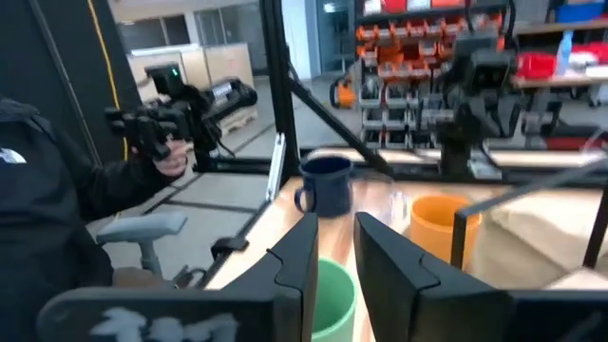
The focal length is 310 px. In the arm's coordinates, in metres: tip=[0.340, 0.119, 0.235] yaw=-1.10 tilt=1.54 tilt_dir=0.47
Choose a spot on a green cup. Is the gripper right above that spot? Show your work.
Green cup: pixel (332, 291)
Spot straight below the gripper: below the picture
Offset right in the picture ~ -0.004 m
Offset up in the picture ~ 0.123 m
Picture right, in the arm's axes = (cos(yaw), sin(yaw)) = (cos(-1.10), sin(-1.10)) = (0.454, -0.891)
Picture up, in the arm's axes = (-sin(yaw), cos(yaw)) = (0.891, 0.454)
Move = offset right * picture right + offset up * picture up = -0.004 * (0.454, -0.891) + 0.123 * (0.891, 0.454) = (0.108, 0.059) m
New position = tip + move = (0.340, 0.119) + (0.108, 0.059) = (0.448, 0.178) m
Length of the move = sqrt(0.108**2 + 0.059**2) = 0.123 m
Lined up (within 0.02 m)? 0.123 >= 0.02, so no
